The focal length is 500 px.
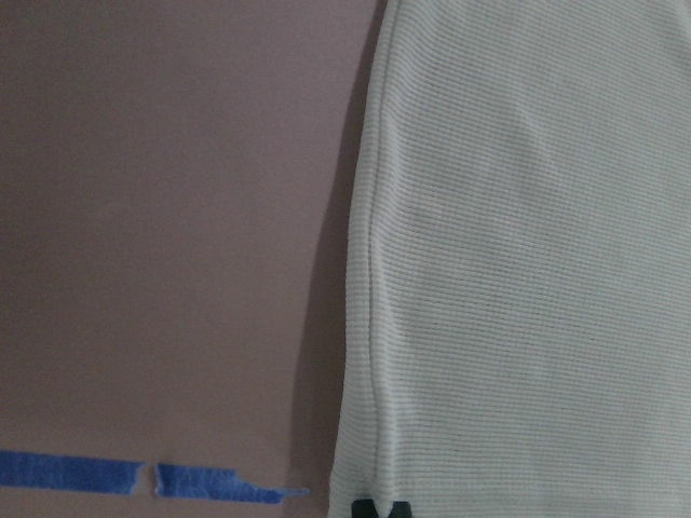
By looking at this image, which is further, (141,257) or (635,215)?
(635,215)

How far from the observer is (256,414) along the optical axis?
16.2 cm

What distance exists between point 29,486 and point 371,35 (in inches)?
6.89

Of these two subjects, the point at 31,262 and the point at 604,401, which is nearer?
the point at 31,262

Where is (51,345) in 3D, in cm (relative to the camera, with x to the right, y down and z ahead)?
(-8.4, 2.4, 14.3)

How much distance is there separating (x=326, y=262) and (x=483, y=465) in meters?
0.097

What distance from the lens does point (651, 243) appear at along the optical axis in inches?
8.42

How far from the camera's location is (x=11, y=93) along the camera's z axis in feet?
0.455

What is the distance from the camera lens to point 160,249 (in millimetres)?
152

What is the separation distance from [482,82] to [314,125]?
0.067m

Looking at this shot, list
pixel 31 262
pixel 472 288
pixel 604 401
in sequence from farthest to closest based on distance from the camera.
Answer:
1. pixel 604 401
2. pixel 472 288
3. pixel 31 262

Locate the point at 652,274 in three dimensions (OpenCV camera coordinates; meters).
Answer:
(0.131, 0.005, 0.214)

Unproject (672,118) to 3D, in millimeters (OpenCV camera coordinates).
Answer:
(141, -62, 216)

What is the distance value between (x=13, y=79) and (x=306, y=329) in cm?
11.1

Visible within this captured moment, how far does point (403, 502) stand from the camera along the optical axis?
0.162 m

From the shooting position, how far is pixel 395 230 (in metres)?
0.175

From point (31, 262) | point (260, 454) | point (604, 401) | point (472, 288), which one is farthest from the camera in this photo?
point (604, 401)

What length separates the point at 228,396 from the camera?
159 millimetres

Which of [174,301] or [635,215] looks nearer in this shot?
[174,301]

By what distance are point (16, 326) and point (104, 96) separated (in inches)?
2.76

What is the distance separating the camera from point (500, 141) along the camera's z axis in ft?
0.619

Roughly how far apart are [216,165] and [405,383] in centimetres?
9.7

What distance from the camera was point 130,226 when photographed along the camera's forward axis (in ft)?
0.489
